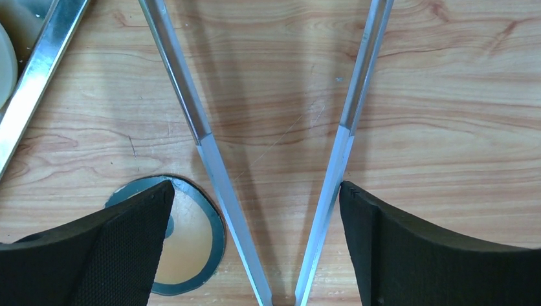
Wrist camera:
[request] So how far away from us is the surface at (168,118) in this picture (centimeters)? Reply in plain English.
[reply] 15.9 cm from the camera.
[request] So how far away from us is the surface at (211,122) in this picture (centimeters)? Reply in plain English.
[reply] 15.9 cm from the camera.
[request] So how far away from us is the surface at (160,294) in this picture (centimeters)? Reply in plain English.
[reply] 19.8 cm from the camera.
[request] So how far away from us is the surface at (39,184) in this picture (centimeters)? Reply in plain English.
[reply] 17.4 cm from the camera.
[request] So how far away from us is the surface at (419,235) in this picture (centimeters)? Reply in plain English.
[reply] 7.8 cm from the camera.
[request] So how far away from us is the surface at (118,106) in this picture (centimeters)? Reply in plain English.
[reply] 15.7 cm from the camera.
